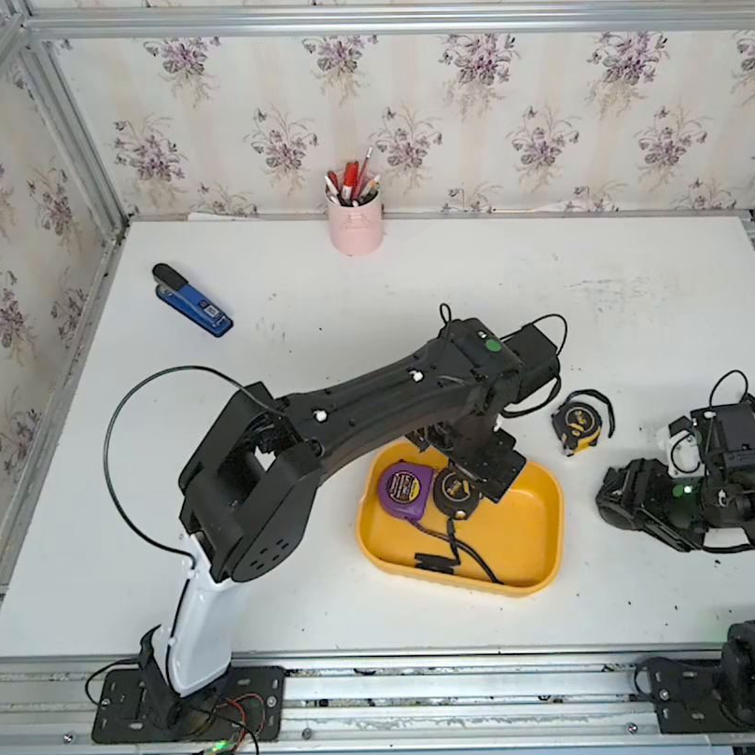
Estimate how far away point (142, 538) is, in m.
0.483
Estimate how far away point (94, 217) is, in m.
1.210
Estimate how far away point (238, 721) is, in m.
0.730
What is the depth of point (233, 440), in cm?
50.9
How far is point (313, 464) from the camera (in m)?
0.481
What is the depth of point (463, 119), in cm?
113.0
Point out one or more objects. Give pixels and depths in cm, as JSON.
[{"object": "small yellow black tape measure", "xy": [577, 423], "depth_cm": 93.9}, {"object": "blue black stapler", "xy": [174, 289], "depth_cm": 106.8}, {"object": "red pens in cup", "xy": [351, 188], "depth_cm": 113.3}, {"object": "pink pen holder cup", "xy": [354, 230], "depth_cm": 112.1}]
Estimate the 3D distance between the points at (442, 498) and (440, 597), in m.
0.114
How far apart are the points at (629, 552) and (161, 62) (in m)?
0.954
